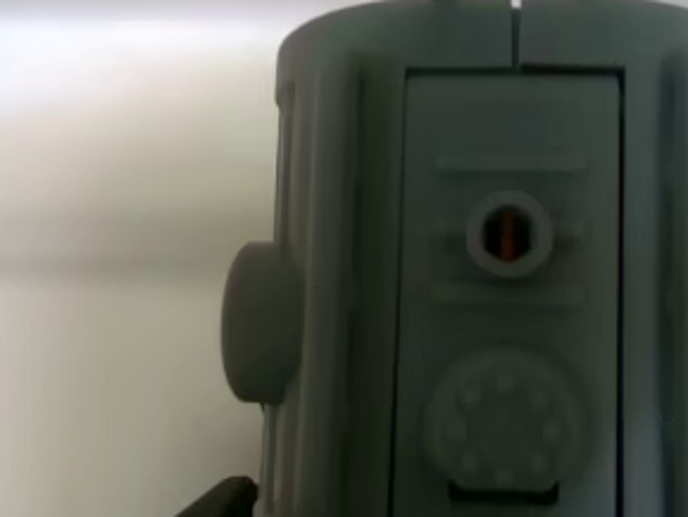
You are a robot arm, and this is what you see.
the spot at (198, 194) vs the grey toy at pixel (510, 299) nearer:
the grey toy at pixel (510, 299)
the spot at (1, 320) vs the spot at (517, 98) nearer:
the spot at (517, 98)
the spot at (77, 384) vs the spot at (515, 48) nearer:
the spot at (515, 48)
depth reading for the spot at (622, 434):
68mm
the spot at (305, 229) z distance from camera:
79mm
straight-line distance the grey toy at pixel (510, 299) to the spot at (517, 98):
20mm
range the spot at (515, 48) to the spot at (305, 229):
28mm
